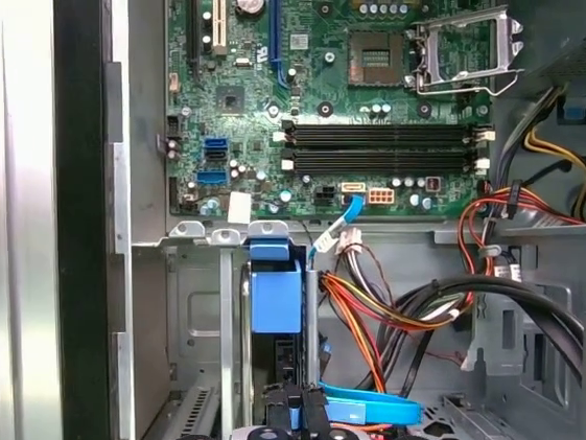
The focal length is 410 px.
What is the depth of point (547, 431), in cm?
25.2
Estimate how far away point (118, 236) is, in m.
0.167
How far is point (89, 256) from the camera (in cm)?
16.1
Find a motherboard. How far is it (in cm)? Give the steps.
Location: (298, 110)
Edges: (167, 109), (490, 109)
Span in the image = 490 − 167 = 323 px
Actual span ≈ 24.8 cm
Depth = focal length × actual span ÷ span in the image = 410 × 24.8 ÷ 323 = 31.5 cm
